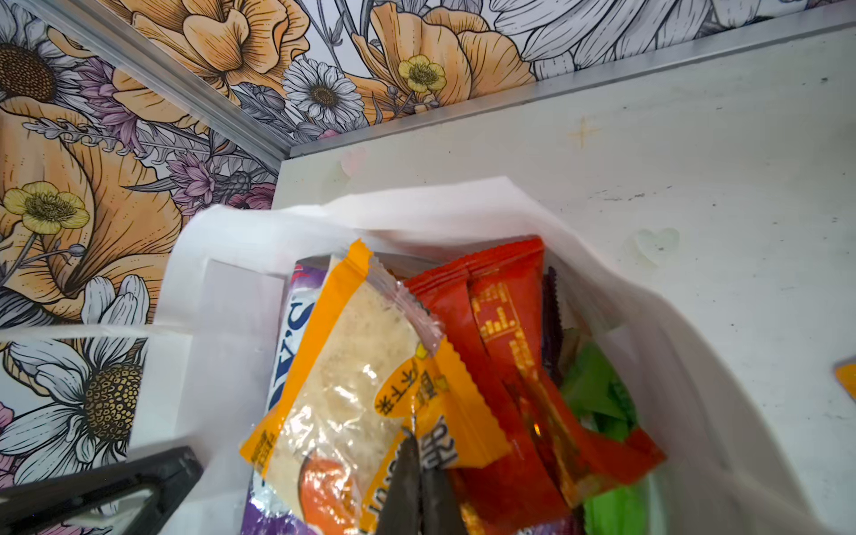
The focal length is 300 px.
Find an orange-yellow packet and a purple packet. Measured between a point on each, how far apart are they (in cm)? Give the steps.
Orange-yellow packet: at (379, 376), depth ≈ 9.5 cm
Purple packet: at (269, 519), depth ≈ 12.3 cm
Gap in the image plane ≈ 7.9 cm
Depth gap = 12.3 − 9.5 = 2.8 cm
Distance = √(gap in the image plane² + depth gap²) = √(7.9² + 2.8²) = 8.4 cm
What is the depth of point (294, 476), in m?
0.102
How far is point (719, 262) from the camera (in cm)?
25.2
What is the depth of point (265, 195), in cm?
61.5
